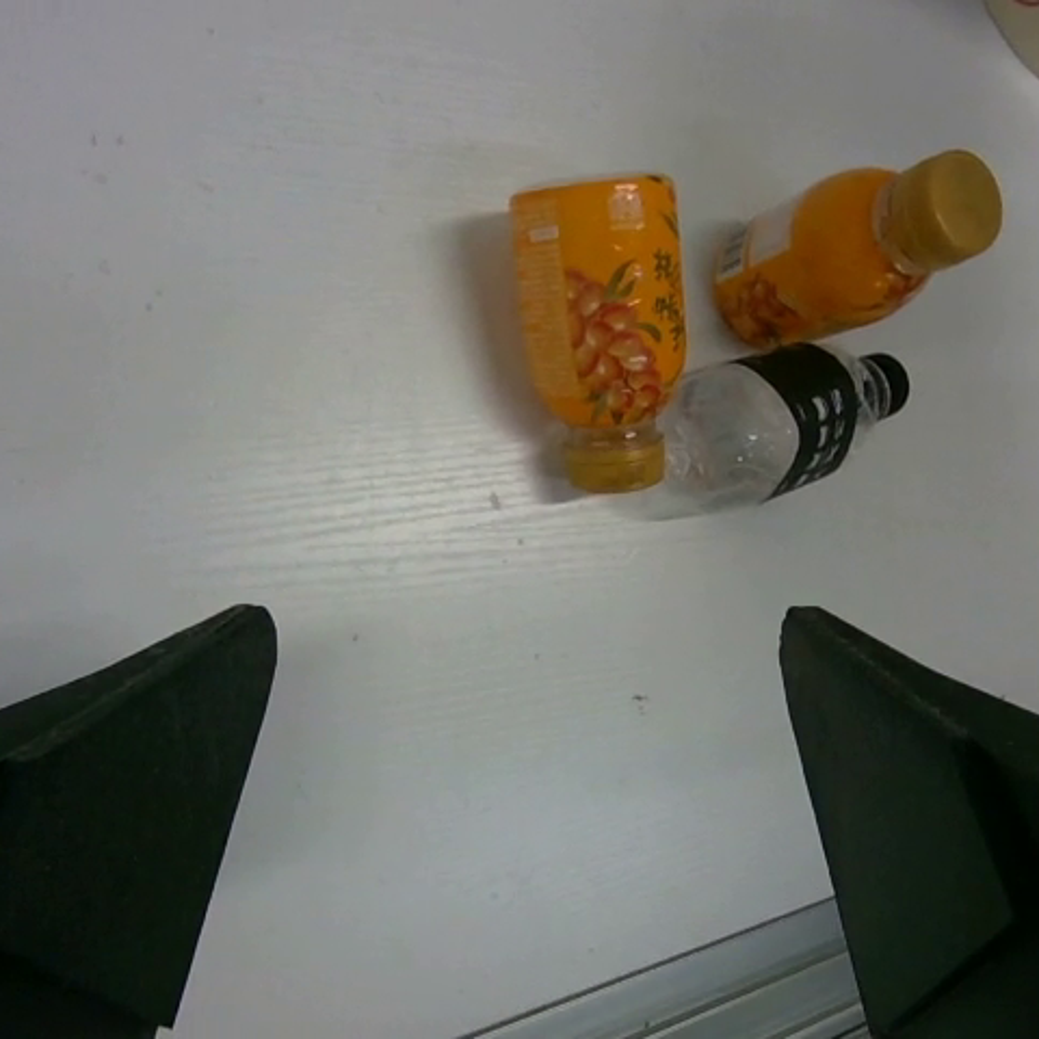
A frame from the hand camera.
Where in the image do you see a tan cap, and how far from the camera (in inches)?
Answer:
<947, 208>, 11.9 inches
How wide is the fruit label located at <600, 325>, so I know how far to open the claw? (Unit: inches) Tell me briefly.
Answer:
Just about 2.4 inches.
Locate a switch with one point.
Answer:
I can't see the switch here.
